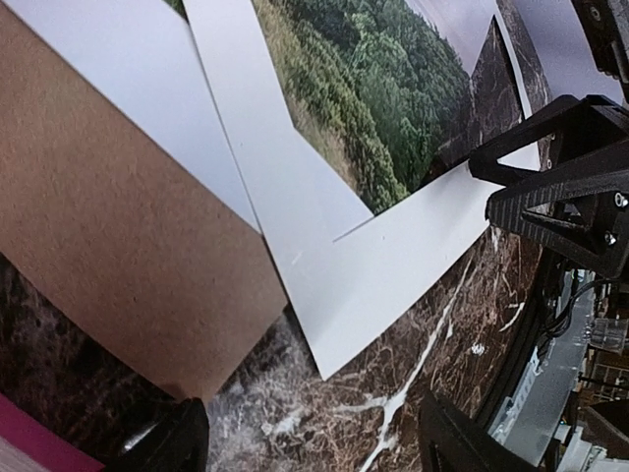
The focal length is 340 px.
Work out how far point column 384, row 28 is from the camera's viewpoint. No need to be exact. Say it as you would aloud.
fourteen centimetres

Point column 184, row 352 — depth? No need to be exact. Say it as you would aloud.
ten centimetres

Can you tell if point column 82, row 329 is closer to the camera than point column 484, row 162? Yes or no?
yes

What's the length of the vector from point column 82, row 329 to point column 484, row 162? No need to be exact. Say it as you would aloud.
twenty centimetres

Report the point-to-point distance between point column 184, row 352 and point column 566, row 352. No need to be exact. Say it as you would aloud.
fifty-eight centimetres

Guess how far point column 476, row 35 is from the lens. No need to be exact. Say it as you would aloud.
nineteen centimetres

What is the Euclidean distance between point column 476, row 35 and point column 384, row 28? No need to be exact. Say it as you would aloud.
eleven centimetres

